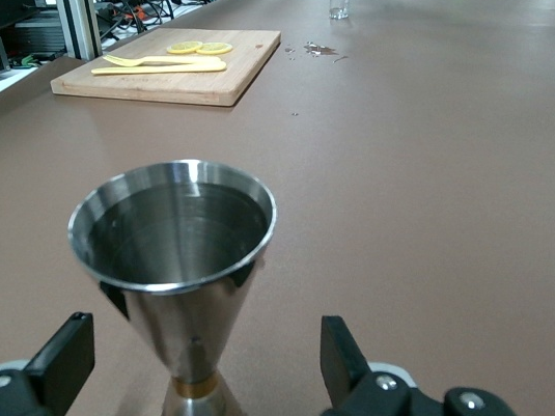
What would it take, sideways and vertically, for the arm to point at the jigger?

Move 0.9 centimeters left and 4.5 centimeters up to align with the jigger.

